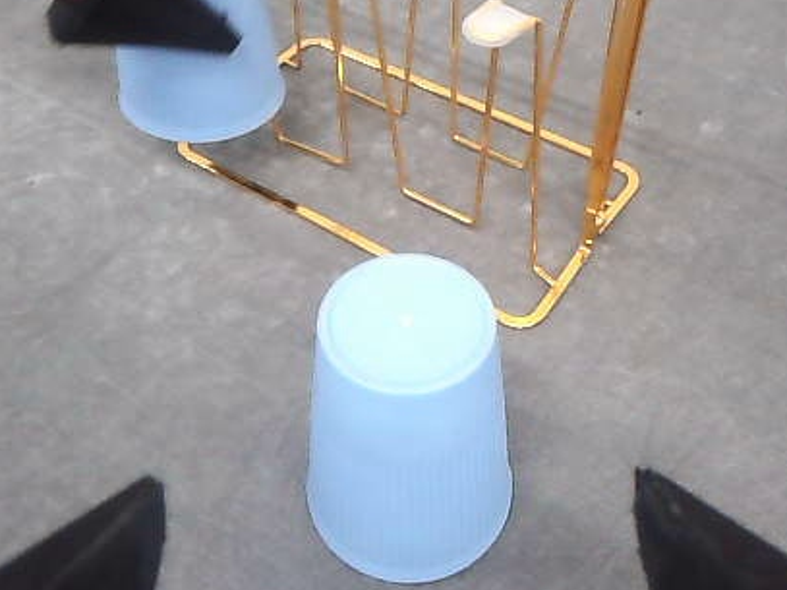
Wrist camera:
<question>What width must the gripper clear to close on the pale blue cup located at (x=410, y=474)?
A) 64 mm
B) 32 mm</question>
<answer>A) 64 mm</answer>
